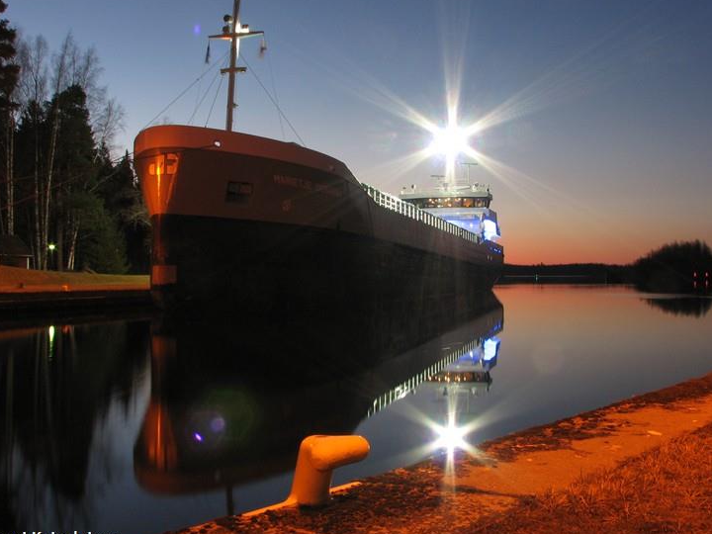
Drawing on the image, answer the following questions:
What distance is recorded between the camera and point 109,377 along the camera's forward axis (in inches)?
447

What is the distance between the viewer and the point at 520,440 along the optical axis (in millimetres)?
5719

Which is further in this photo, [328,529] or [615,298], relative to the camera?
[615,298]

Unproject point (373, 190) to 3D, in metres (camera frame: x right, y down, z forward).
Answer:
(0.87, -3.83, 29.71)

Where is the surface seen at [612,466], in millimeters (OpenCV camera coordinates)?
(1998, 1551, 4589)

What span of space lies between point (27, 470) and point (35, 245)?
4350 cm

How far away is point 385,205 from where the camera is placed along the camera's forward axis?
31283 millimetres

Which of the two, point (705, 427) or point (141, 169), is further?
point (141, 169)

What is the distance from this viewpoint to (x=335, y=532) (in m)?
3.41

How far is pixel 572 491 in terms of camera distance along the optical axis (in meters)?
3.84

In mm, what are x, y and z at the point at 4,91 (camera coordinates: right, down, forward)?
(-20430, -10200, 34695)

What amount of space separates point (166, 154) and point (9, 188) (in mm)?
24605

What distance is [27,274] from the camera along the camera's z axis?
30459mm

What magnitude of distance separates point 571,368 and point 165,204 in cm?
1332

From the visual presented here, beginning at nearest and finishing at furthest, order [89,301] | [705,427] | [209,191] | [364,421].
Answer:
1. [705,427]
2. [364,421]
3. [209,191]
4. [89,301]

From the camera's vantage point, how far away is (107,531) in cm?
464

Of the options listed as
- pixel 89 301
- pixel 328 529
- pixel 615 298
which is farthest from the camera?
pixel 615 298

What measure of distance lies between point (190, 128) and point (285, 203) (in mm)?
4014

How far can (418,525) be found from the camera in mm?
3500

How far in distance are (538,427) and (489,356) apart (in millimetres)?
10343

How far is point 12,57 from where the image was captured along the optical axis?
33111mm

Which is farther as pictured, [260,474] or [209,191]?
[209,191]

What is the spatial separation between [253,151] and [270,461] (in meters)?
15.2
